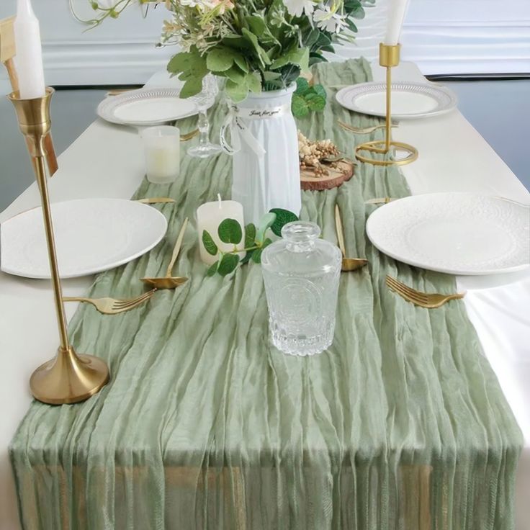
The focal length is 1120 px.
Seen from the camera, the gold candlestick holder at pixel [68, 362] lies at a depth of 129 centimetres.
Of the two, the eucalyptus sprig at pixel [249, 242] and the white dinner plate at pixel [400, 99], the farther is the white dinner plate.
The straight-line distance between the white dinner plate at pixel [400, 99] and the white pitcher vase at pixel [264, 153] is 80 centimetres.
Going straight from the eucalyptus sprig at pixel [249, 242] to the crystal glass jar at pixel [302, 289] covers 20 centimetres.
